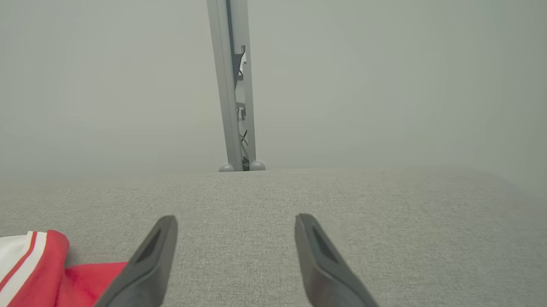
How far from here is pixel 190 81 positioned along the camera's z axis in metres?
0.641

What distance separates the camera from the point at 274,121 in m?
0.694

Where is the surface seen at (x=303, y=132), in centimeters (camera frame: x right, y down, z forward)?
(6.7, -4.6, 70.5)

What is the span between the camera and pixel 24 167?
2.268 feet

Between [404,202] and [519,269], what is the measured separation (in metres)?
0.114

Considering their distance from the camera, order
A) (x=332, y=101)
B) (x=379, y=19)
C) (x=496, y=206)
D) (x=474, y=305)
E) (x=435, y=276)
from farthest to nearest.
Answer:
(x=332, y=101), (x=379, y=19), (x=496, y=206), (x=435, y=276), (x=474, y=305)

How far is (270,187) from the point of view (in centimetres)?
37.5

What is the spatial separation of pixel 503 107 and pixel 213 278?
724mm

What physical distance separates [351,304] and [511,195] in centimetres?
39.0

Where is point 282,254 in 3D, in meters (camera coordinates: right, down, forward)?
(0.008, 0.090, 0.254)

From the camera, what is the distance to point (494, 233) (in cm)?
29.4

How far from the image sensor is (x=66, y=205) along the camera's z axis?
0.336 m

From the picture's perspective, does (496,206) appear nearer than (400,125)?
Yes

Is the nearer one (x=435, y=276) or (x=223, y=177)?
(x=435, y=276)

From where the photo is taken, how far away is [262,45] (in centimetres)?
62.8

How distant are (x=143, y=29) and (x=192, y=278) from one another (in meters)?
0.545

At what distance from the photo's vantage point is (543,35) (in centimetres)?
62.9

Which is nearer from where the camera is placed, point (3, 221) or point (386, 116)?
point (3, 221)

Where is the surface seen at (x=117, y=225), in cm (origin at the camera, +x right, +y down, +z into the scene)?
(-16.9, 7.7, 29.2)

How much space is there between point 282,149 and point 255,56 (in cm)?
21.8

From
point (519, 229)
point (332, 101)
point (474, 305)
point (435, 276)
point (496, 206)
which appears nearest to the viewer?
point (474, 305)

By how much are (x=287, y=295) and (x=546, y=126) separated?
0.771m

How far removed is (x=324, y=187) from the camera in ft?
1.223
